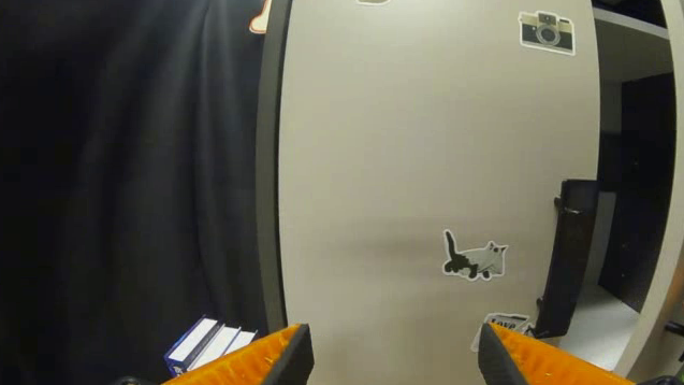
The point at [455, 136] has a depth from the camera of 233 millimetres.
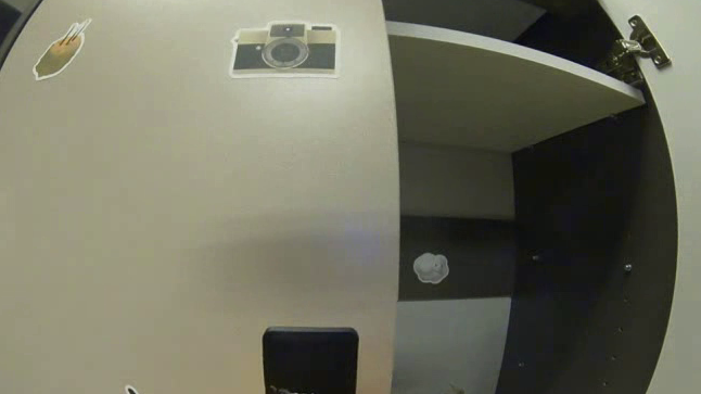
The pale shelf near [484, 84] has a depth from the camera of 277 millimetres.
